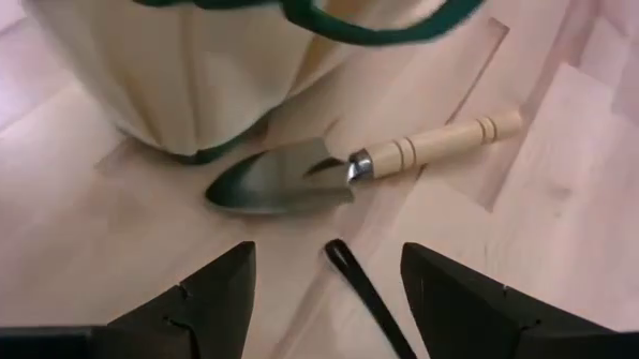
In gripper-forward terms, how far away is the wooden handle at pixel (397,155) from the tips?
Close to 8.0 cm.
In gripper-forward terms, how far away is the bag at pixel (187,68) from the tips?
Close to 2.1 cm.
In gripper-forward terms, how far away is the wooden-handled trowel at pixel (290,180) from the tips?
Close to 6.7 cm.
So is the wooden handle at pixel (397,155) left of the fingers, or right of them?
Easy: right.
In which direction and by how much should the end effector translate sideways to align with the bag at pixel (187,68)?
Roughly 4.6 cm to the left.
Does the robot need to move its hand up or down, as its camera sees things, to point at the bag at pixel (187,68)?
In the picture, up.
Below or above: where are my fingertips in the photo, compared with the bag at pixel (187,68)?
The fingertips appear below the bag at pixel (187,68) in the photo.
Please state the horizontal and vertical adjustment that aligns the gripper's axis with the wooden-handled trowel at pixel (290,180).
Go 1.5 cm to the left and 0.4 cm up.
